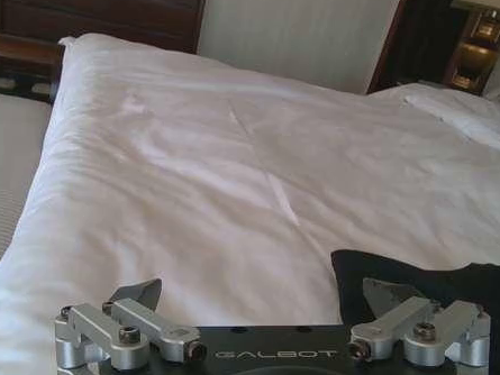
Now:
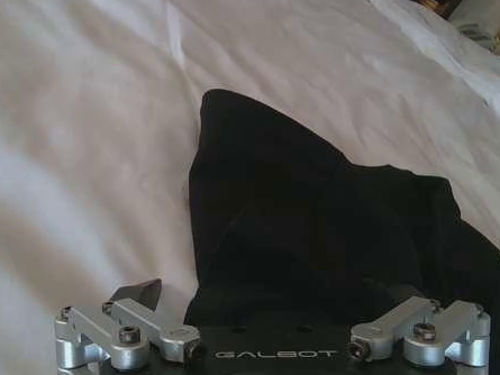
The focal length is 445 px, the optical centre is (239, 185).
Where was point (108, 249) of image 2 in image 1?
hidden
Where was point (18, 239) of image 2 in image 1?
hidden
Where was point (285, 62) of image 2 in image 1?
[363, 193]
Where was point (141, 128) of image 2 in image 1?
[294, 281]
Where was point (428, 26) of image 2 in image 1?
[468, 111]
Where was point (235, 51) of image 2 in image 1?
[325, 196]
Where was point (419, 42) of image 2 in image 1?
[464, 128]
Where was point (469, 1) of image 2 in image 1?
[499, 70]
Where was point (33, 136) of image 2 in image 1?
[236, 303]
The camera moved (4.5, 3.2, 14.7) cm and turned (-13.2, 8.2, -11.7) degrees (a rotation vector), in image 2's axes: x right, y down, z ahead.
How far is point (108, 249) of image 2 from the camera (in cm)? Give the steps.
Match in image 1: hidden, so can't triangulate
Depth: about 21.4 cm
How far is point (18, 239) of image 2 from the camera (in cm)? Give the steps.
Match in image 1: hidden, so can't triangulate
Depth: about 19.9 cm
